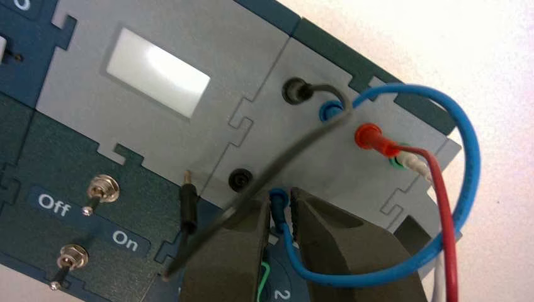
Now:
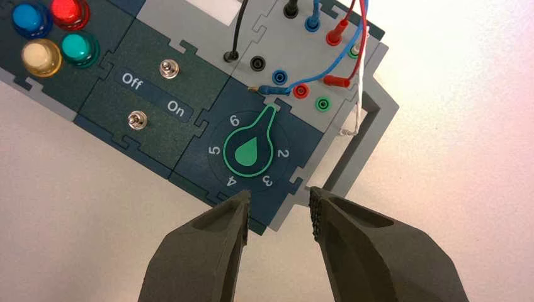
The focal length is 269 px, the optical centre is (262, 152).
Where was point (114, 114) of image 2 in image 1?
[38, 247]
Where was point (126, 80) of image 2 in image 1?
[44, 203]
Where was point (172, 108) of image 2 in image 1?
[120, 240]
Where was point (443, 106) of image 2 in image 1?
[520, 171]
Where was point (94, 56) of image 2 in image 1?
out of view
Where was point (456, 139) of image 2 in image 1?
[529, 213]
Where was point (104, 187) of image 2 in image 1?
hidden
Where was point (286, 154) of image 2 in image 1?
[287, 295]
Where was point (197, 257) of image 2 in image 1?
on the gripper
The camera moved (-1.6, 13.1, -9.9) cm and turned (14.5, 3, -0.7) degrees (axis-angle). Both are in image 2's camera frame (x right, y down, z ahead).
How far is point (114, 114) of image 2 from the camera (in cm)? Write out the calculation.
In image 1: (38, 247)
Lens distortion: small
With the camera's turn undone = (38, 247) rotated by (-14.5, -3, 0.7) degrees = (-23, 337)
Shift in y = 337 - 114 = 223 px
Pixels from centre = 337 - 152 = 185 px
Depth = (focal length * move down - pixels from centre * move ahead) / shift = (269 * 13.1 - 185 * (-9.9)) / 223 = (3523.9 - (-1831.5)) / 223 = 5355.4 / 223 = 24.0 cm
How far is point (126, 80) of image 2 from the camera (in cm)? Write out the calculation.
In image 1: (44, 203)
Lens distortion: small
With the camera's turn undone = (44, 203) rotated by (-14.5, -3, 0.7) degrees = (-2, 280)
Shift in y = 280 - 80 = 200 px
Pixels from centre = 280 - 152 = 128 px
Depth = (focal length * move down - pixels from centre * move ahead) / shift = (269 * 13.1 - 128 * (-9.9)) / 200 = (3523.9 - (-1267.2)) / 200 = 4791.1 / 200 = 24.0 cm
